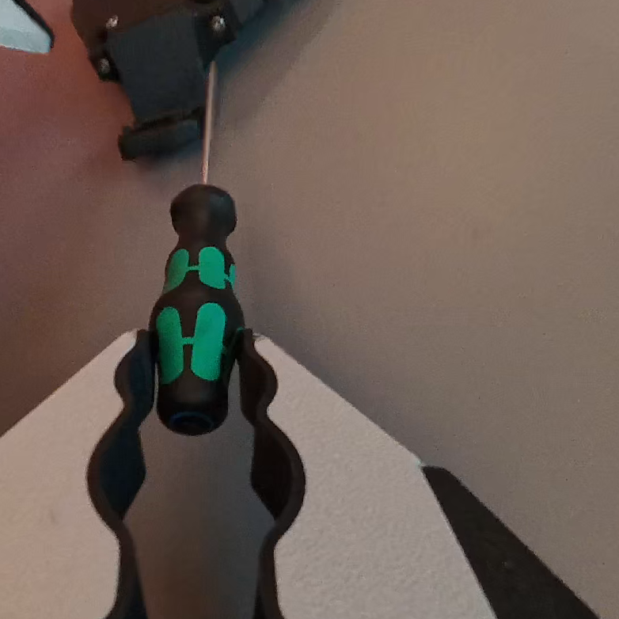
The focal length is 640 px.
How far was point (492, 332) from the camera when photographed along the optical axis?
173mm

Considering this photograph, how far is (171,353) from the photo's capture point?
0.13 meters

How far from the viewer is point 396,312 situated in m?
0.18

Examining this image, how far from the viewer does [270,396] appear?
0.371 feet

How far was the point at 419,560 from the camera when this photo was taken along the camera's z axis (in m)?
0.08

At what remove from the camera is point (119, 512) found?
3.85 inches

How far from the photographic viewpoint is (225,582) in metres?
0.16

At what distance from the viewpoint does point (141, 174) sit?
25.6 cm

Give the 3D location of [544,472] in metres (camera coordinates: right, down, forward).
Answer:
(0.051, 0.038, 0.151)

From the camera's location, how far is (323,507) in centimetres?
8.5
